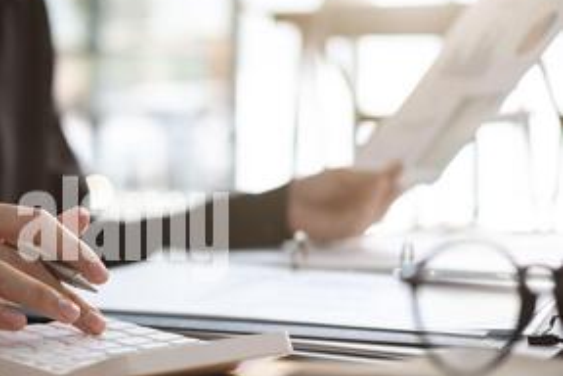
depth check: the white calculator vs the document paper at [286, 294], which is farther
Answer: The document paper
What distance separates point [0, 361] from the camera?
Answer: 0.804 m
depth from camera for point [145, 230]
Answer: 1.278 m
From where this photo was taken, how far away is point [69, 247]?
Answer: 0.851 m
